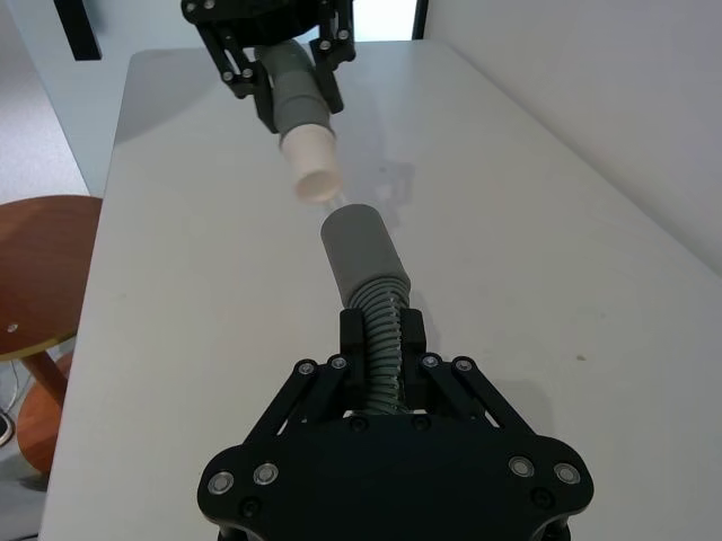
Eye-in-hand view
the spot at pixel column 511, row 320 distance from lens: 34.1 cm
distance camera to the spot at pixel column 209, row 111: 55.2 cm
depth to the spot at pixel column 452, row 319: 33.8 cm
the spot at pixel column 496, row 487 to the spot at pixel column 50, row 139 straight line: 243.1 cm
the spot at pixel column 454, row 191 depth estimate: 46.4 cm
